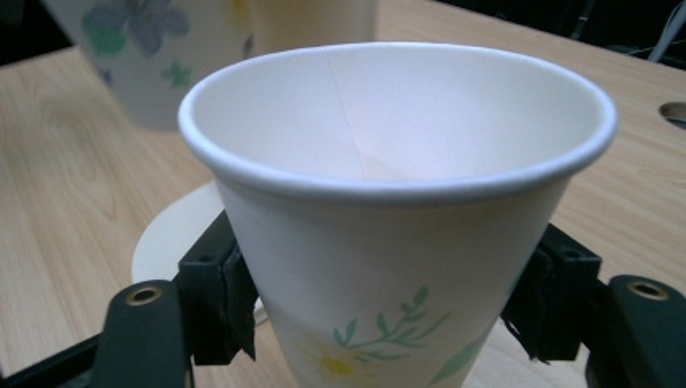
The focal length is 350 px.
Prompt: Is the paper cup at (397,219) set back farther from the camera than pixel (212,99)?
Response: no

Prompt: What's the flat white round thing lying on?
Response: It's lying on the light wood-grain table.

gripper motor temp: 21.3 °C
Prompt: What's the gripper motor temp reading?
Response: The gripper motor is at 21.3 °C.

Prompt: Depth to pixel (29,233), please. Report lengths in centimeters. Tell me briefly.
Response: The depth is 22.5 cm.

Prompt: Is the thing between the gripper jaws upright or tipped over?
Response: It's upright, with its open end facing up.

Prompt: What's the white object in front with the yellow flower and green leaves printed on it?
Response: It's a paper cup.

